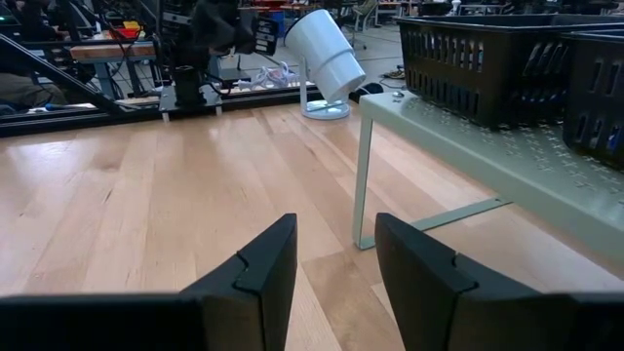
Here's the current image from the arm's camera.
Can you tell me the distance from the gripper's fingers to the black basket at (595, 112), in cm? Roughly is fine. Leave out the unit. 13
